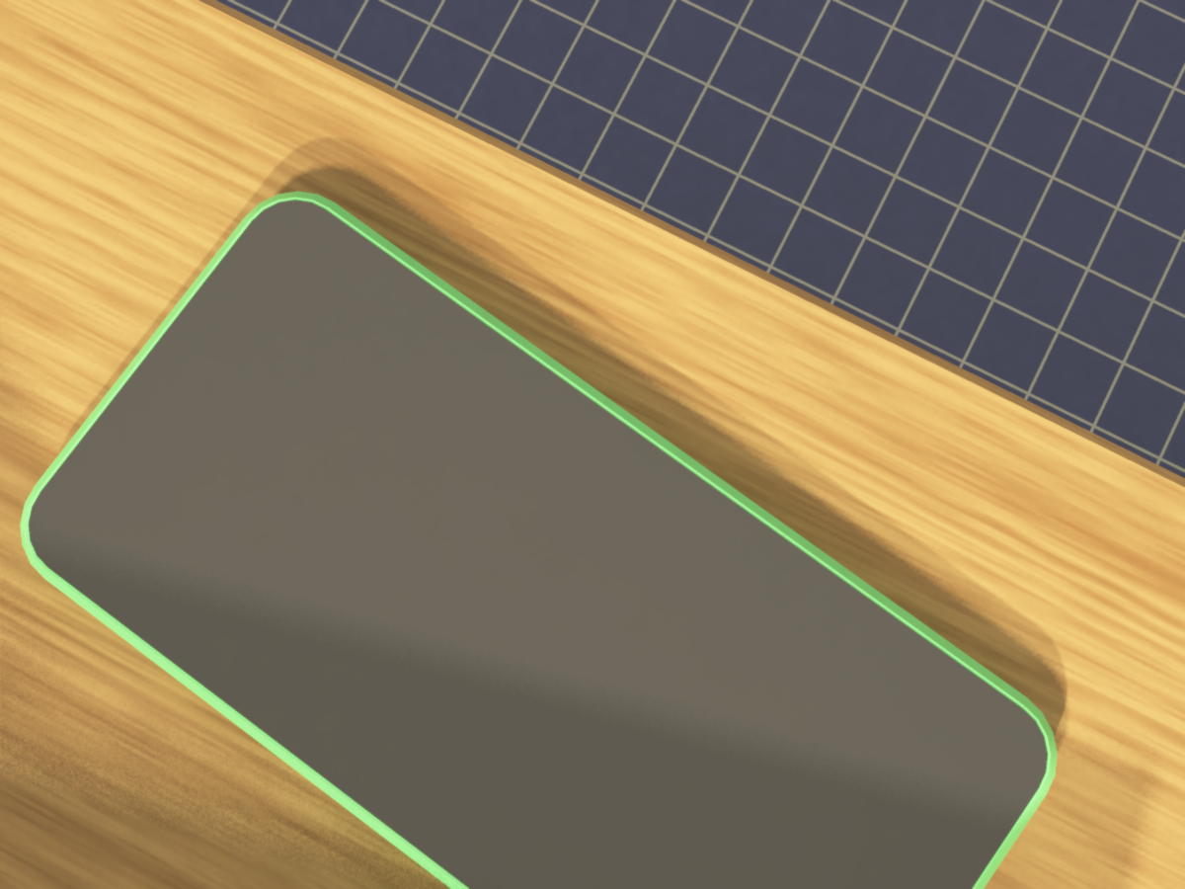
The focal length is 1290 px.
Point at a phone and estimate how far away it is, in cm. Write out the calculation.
Position in the image: (510, 600)
Opposite edges: (395, 846), (679, 449)
Apparent span = sqrt((679 - 395)^2 + (846 - 449)^2) = 488 px
Actual span: about 7.5 cm
Depth = focal length * actual span / apparent span = 1290 * 7.5 / 488 = 19.8 cm
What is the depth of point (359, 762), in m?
0.20
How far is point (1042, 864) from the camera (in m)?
0.20
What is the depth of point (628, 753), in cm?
19.9
